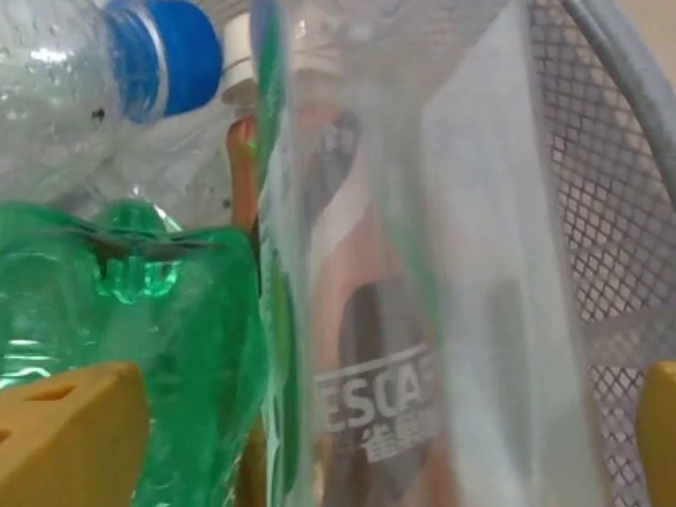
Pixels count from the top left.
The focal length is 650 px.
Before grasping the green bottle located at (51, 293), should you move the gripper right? no
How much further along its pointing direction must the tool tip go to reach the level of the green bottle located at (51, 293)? approximately 0.8 inches
